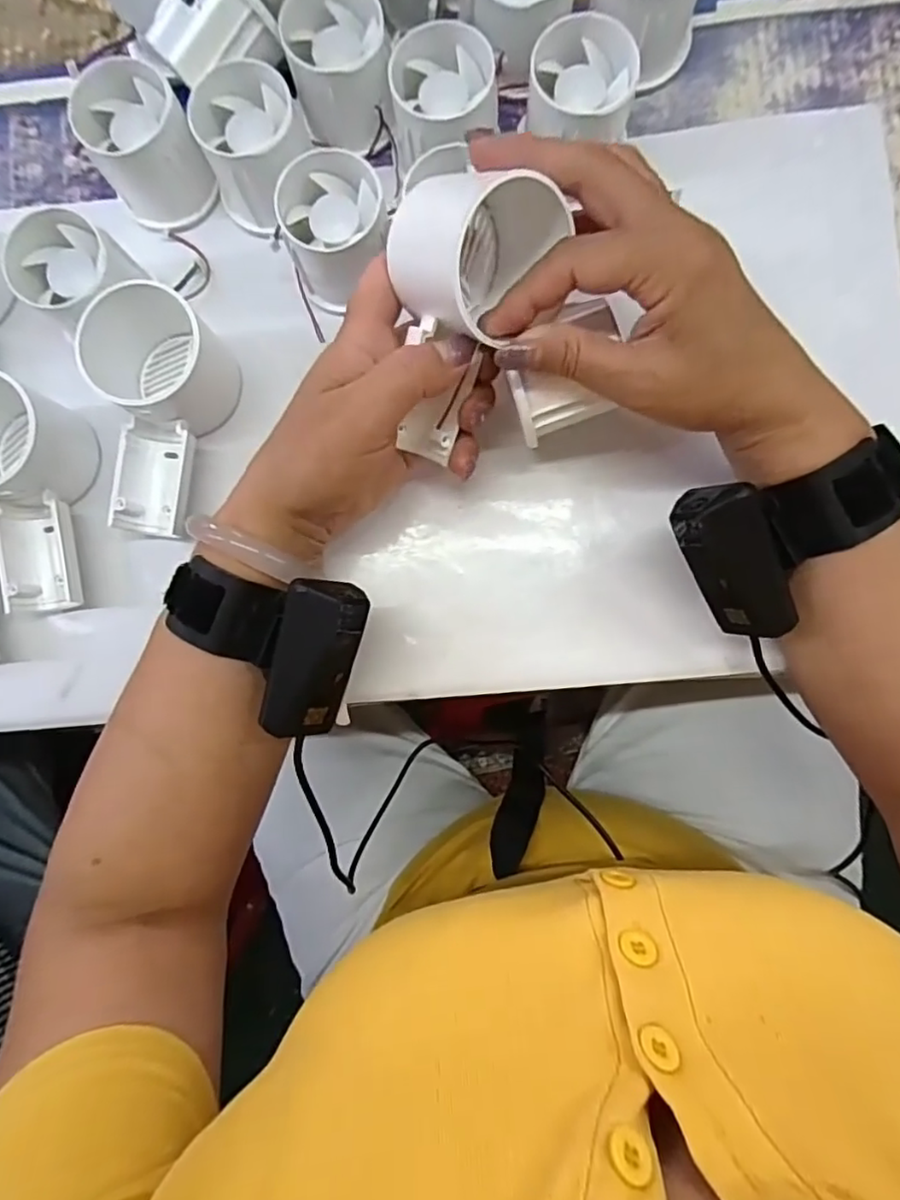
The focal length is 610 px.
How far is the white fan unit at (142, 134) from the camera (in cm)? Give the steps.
Edges: (98, 61), (187, 229)
Physical size: about 9.9 cm
Apparent size = sqrt((187 - 98)^2 + (229 - 61)^2) = 190 px
Distance = focal length * physical size / apparent size = 610 * 9.9 / 190 = 31.8 cm
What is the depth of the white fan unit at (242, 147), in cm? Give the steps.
Edges: (208, 72), (275, 233)
Physical size: about 9.0 cm
Apparent size = sqrt((275 - 208)^2 + (233 - 72)^2) = 174 px
Distance = focal length * physical size / apparent size = 610 * 9.0 / 174 = 31.6 cm
